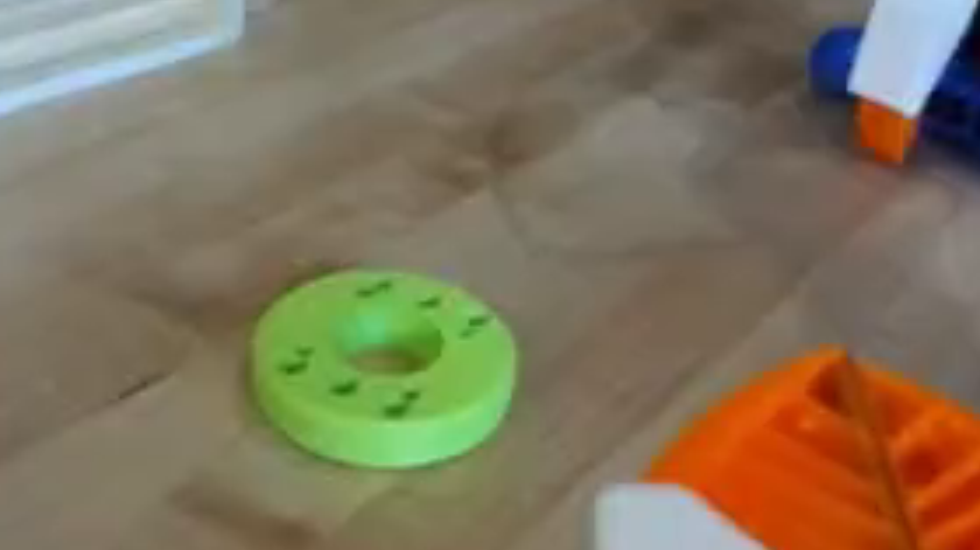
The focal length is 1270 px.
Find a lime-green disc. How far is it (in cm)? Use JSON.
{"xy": [379, 345], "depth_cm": 45.4}
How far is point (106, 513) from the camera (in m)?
0.385
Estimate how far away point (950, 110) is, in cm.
63.9
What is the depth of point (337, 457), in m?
0.412
